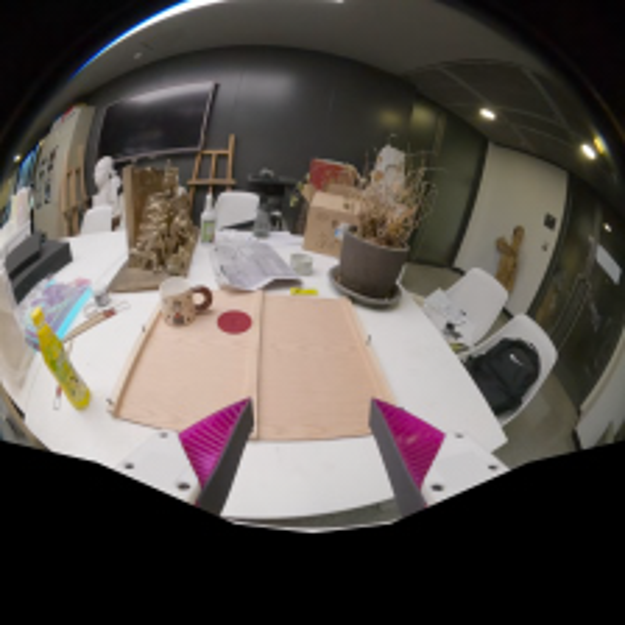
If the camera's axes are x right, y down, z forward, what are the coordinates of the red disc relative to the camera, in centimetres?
[-19.6, 2.7, 60.0]
